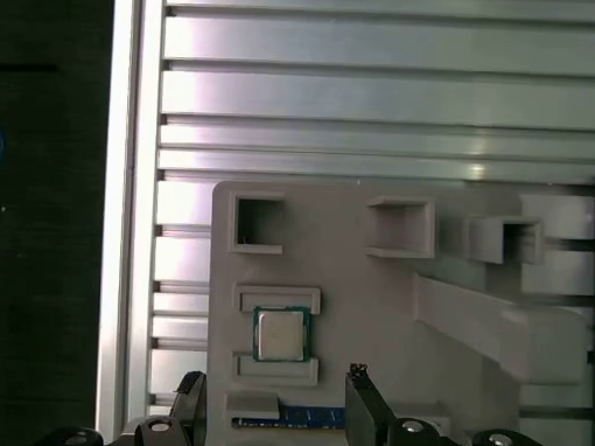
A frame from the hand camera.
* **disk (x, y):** Not in this picture.
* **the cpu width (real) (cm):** 3.7
